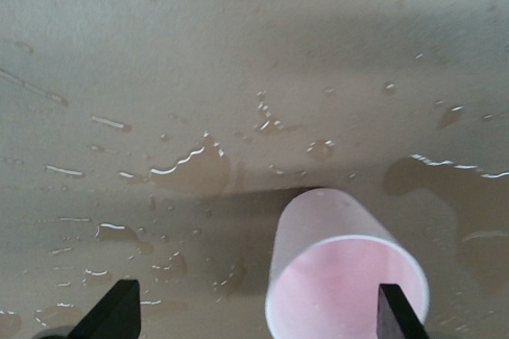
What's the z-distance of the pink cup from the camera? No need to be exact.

11 in

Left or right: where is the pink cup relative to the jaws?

right

